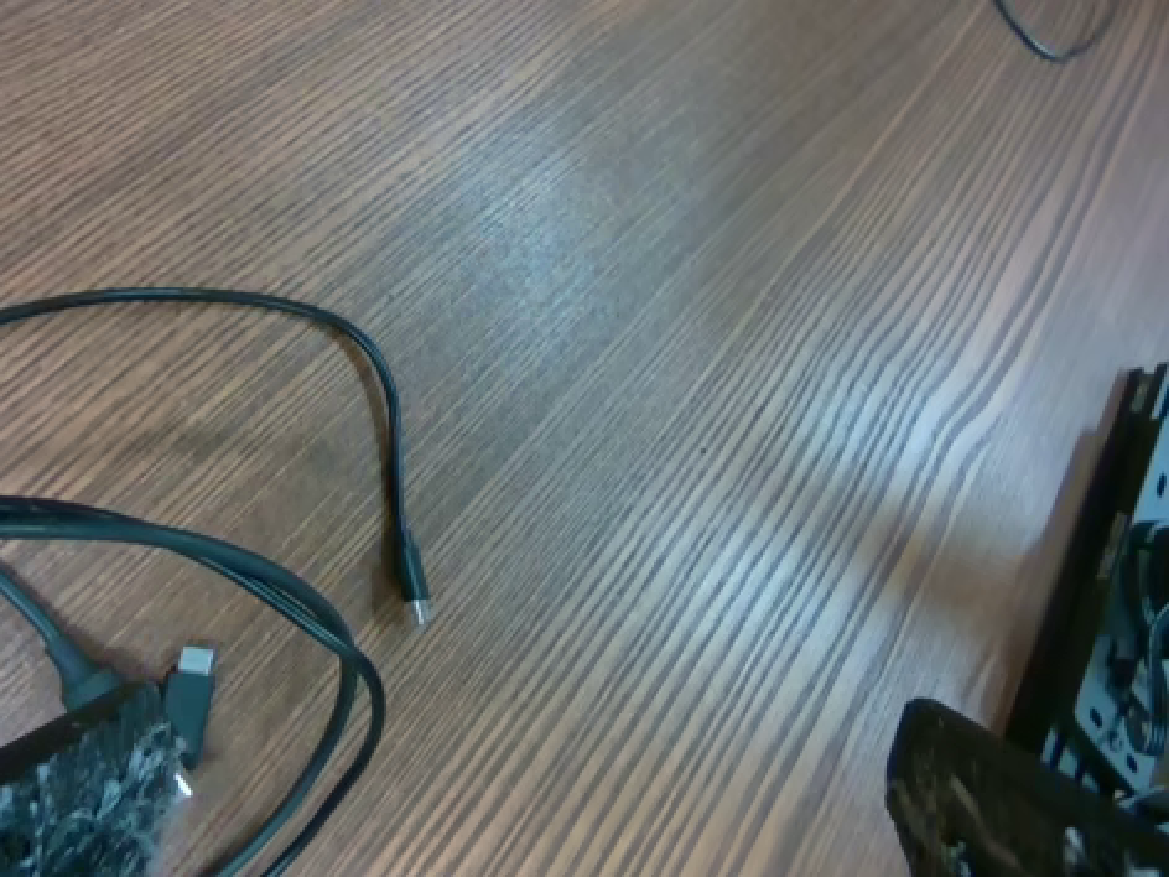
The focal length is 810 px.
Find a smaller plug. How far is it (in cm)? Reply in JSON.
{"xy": [189, 682], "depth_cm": 20.3}
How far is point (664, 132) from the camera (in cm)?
32.1
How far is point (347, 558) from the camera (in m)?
0.233
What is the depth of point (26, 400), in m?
0.199
